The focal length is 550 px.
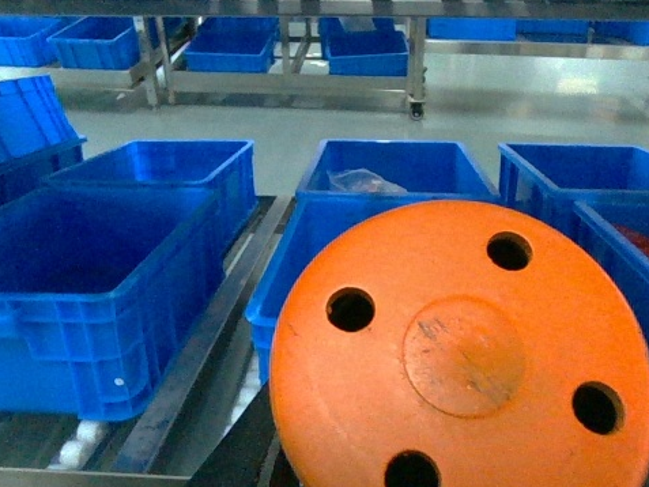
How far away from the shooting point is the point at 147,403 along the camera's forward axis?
64.9cm

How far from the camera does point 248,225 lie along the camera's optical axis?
124.7 cm

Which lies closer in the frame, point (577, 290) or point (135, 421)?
point (577, 290)

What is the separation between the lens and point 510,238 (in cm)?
6.9

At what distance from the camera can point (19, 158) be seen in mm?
1155

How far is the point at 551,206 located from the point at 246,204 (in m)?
0.67

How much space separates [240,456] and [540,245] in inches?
1.87

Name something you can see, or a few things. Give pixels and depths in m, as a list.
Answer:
- orange cap [466,384]: 0.063 m

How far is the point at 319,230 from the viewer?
92.2cm

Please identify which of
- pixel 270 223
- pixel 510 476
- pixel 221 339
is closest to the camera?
pixel 510 476

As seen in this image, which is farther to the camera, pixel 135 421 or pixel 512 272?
pixel 135 421

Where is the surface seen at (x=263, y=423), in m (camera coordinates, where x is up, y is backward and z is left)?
(-0.025, -0.075, 0.008)

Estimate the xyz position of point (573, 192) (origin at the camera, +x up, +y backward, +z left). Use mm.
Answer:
(86, -898, -419)

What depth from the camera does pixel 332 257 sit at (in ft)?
0.23

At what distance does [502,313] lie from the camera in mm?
64

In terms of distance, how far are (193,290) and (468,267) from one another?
79.1cm

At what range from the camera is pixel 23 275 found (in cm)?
91.2
